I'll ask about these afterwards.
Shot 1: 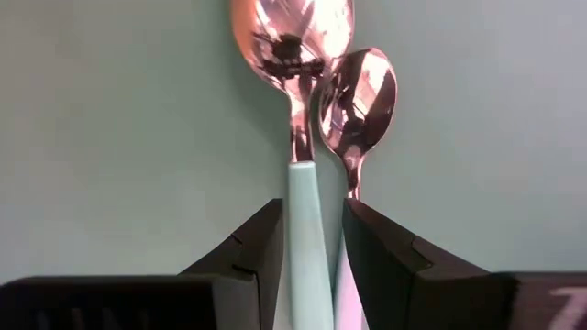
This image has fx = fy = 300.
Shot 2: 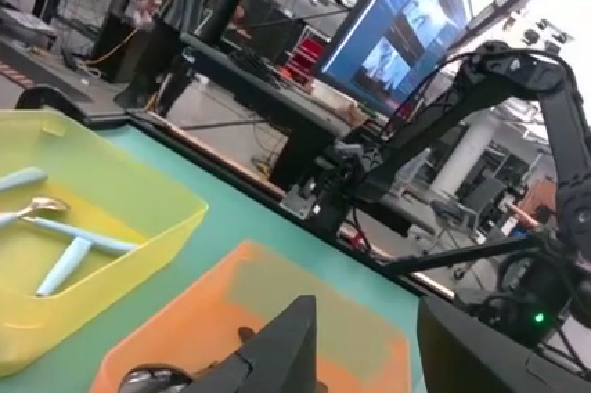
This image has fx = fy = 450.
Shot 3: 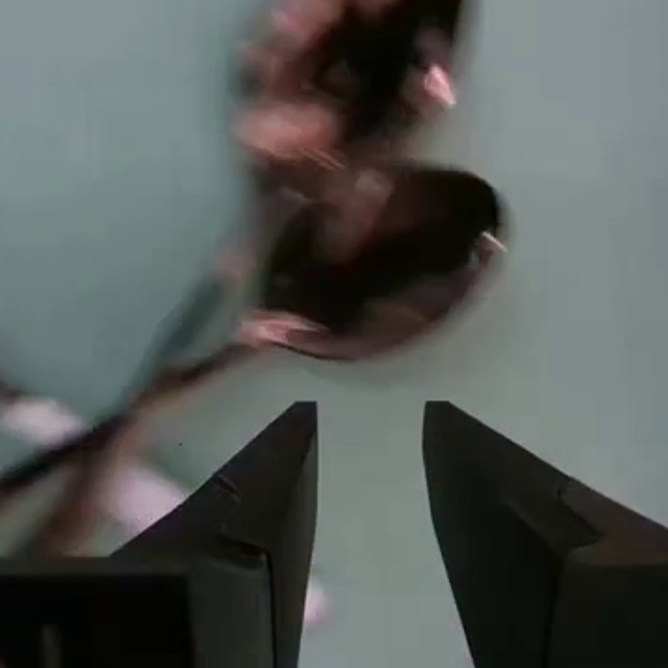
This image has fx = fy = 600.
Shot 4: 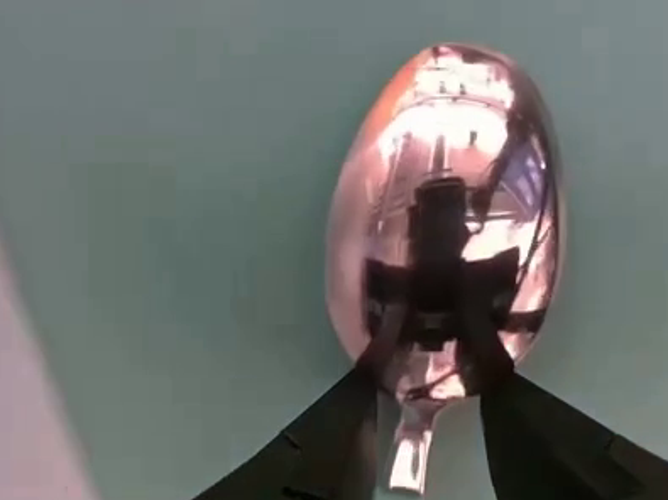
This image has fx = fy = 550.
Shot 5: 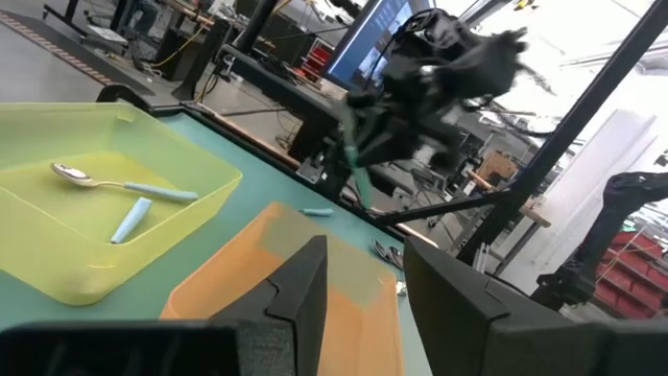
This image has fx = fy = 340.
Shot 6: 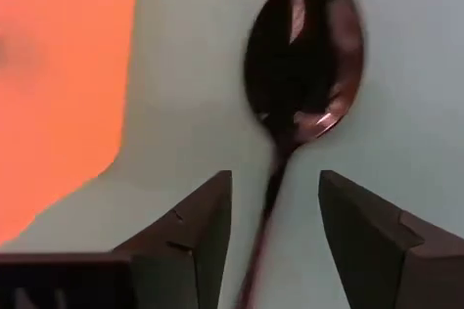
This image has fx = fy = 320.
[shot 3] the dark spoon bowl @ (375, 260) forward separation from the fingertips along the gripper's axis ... 6 centimetres
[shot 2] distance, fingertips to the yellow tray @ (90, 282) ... 25 centimetres
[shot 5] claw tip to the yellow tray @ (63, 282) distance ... 26 centimetres
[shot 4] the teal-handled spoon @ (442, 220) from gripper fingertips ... 4 centimetres
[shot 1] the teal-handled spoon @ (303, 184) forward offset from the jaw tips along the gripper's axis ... 3 centimetres
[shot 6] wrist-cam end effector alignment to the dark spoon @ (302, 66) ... right: 1 centimetre / up: 4 centimetres
